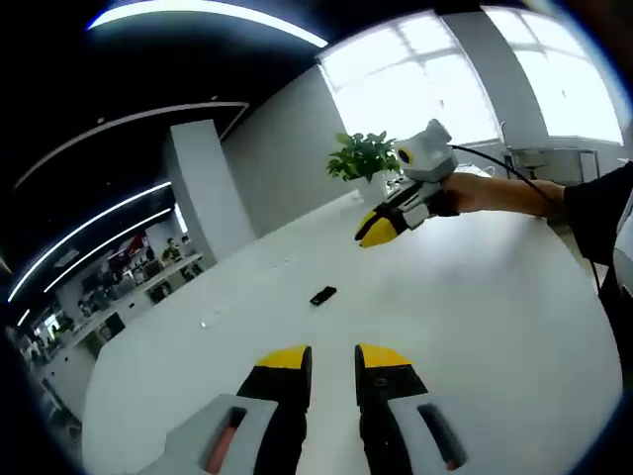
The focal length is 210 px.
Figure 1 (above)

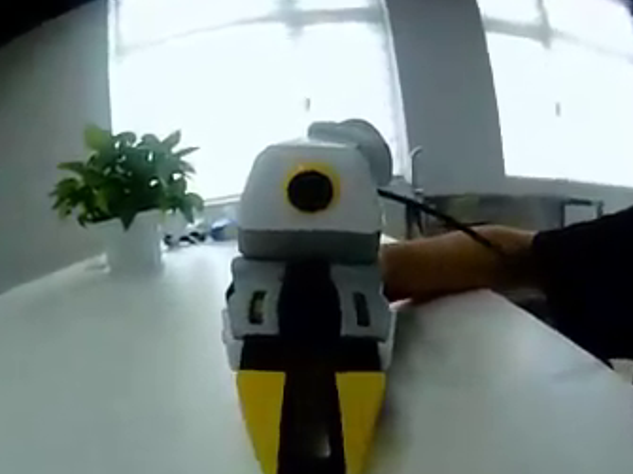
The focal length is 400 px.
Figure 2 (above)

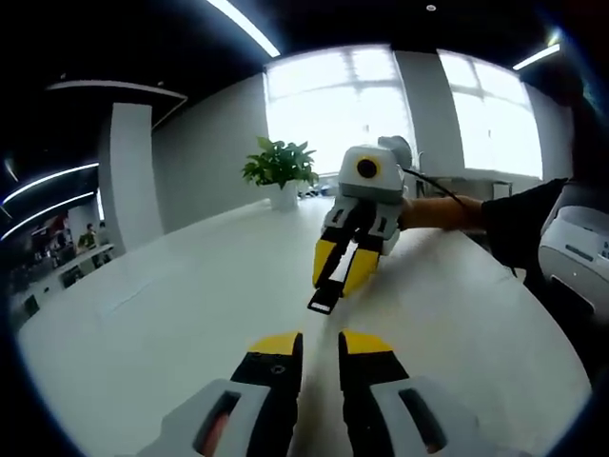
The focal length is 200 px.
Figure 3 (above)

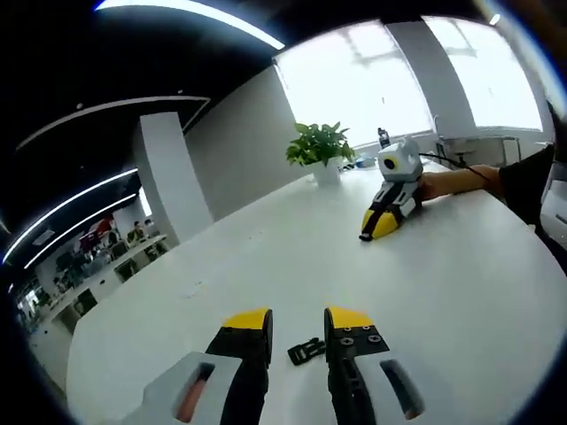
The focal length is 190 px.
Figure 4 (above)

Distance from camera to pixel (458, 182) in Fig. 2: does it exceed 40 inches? yes
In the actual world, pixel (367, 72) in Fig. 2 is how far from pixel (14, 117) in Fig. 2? 96.8 inches
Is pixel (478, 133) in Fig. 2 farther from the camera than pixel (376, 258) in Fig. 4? yes
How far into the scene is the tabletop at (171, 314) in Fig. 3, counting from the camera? 7.6 inches
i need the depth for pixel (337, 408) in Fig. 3 3.4 inches
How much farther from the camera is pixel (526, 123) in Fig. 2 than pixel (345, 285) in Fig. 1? 80.5 inches
